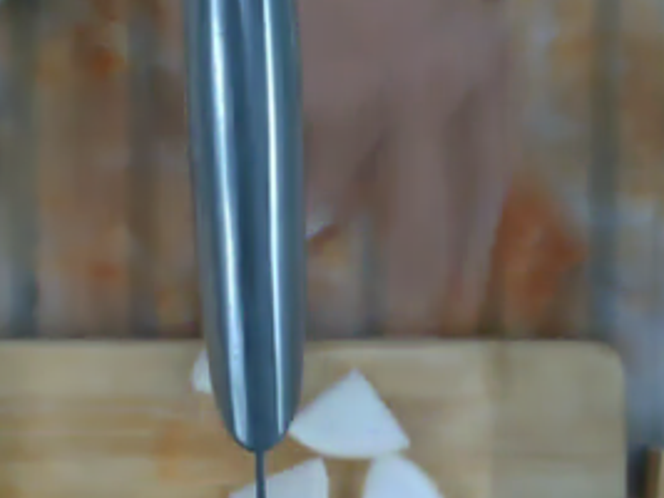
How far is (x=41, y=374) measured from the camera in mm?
358

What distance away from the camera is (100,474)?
360 millimetres

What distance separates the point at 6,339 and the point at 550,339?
180 millimetres

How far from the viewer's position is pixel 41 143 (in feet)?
1.221

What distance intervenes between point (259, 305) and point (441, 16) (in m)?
0.248

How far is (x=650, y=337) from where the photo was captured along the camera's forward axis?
1.304 ft

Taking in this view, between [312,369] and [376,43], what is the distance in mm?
113

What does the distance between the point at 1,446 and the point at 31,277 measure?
0.185 feet

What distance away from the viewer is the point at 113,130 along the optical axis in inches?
14.76

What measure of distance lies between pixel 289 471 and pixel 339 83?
13.1 centimetres

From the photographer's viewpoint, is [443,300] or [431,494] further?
[443,300]

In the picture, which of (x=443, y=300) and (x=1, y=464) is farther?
(x=443, y=300)

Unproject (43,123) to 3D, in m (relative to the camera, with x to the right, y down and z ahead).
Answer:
(-0.097, -0.042, 0.372)

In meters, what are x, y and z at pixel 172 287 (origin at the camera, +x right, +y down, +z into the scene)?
(-0.054, 0.013, 0.378)

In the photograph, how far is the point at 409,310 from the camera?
0.388 meters

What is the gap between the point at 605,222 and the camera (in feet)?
1.297

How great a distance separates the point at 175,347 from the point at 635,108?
17.8cm

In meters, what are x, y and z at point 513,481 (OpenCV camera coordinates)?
(0.060, 0.077, 0.376)

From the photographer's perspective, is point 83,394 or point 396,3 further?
point 396,3

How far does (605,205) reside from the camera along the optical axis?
39.5 cm

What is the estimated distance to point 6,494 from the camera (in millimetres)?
356
